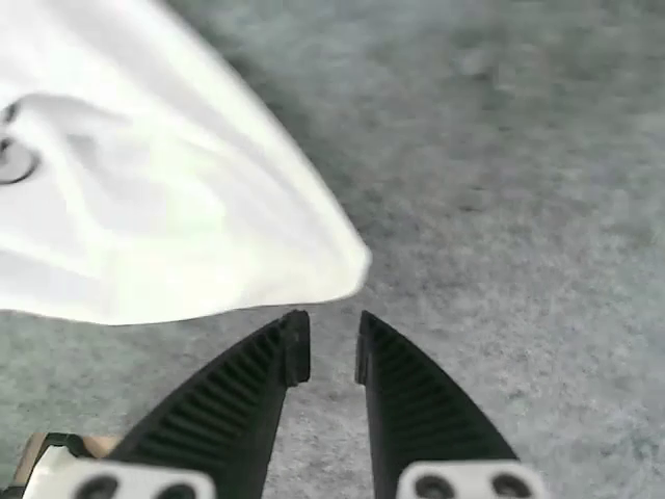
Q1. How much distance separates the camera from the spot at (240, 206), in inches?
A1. approx. 6.7 inches

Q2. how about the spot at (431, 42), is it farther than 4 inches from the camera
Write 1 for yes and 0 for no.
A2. 1

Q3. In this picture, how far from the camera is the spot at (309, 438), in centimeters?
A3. approx. 25.3 centimeters

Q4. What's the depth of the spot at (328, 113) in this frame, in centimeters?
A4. approx. 17.3 centimeters

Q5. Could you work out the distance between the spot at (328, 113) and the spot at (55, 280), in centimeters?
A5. approx. 12.1 centimeters

